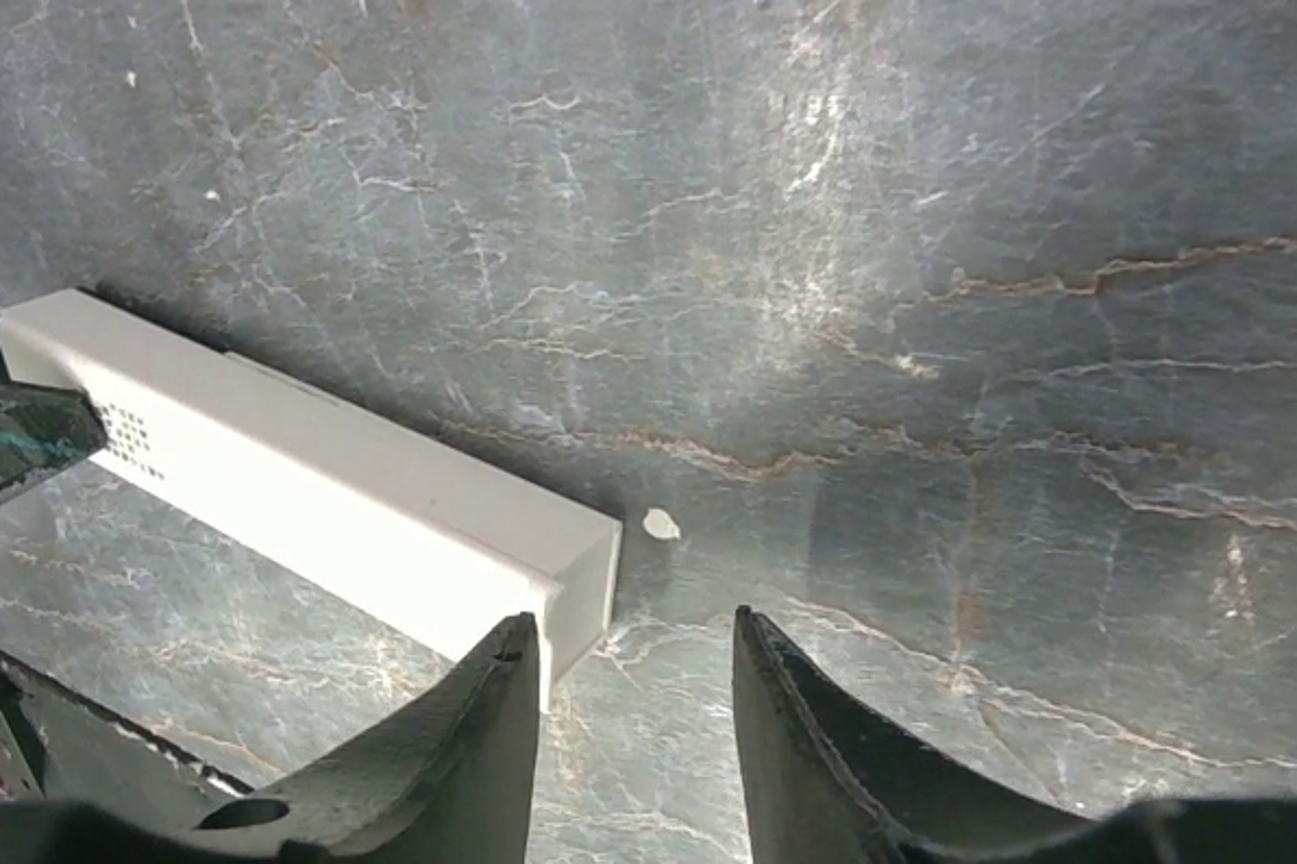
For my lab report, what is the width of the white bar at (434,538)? 3.5 centimeters, roughly.
